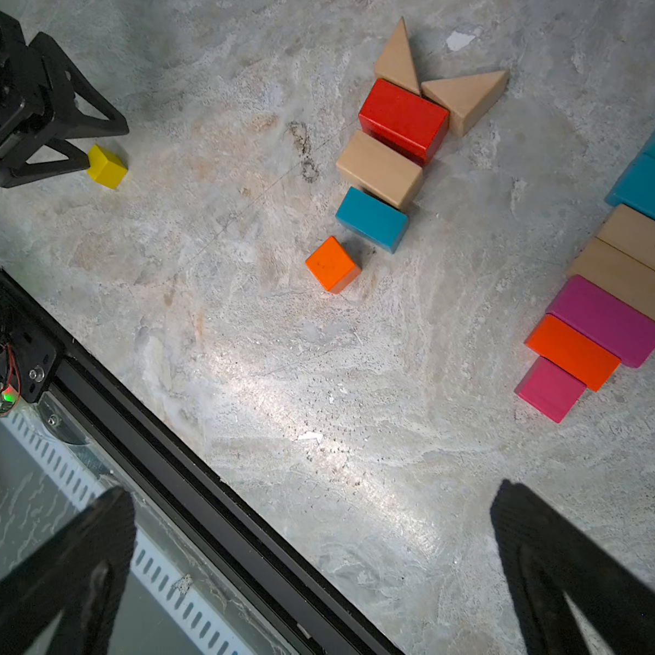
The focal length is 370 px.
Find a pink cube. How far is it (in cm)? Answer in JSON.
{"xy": [548, 388], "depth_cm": 25.1}
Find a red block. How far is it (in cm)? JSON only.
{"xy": [403, 119], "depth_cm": 27.6}
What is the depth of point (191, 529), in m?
0.341
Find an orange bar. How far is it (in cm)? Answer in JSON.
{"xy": [572, 352], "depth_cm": 24.8}
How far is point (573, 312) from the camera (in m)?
0.248
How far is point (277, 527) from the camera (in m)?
0.313
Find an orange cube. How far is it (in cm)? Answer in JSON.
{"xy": [332, 264], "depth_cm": 29.2}
